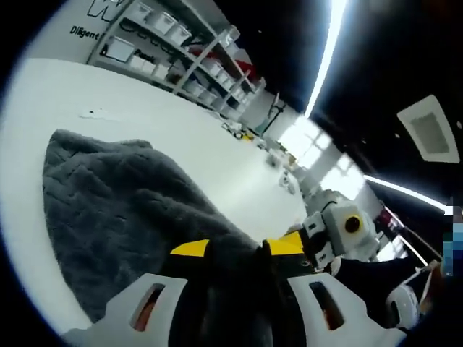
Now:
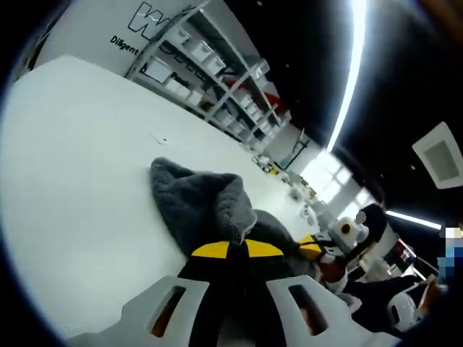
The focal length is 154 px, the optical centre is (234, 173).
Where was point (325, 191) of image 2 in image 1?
[305, 156]
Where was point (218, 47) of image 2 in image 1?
[183, 17]
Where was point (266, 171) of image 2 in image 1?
[238, 137]
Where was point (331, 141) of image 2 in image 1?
[309, 106]
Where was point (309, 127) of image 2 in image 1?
[285, 92]
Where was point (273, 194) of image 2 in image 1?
[248, 162]
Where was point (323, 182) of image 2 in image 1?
[302, 148]
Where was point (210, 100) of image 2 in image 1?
[178, 72]
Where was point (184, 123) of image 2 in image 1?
[133, 93]
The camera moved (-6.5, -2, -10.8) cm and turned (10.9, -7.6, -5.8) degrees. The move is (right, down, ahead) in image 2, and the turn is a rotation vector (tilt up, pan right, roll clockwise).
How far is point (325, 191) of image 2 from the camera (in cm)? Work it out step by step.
In image 1: (305, 156)
Lens distortion: too large to triangulate
Estimated depth ≈ 523.8 cm
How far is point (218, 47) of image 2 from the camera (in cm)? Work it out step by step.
In image 1: (183, 17)
Lens distortion: too large to triangulate
Estimated depth ≈ 198.0 cm
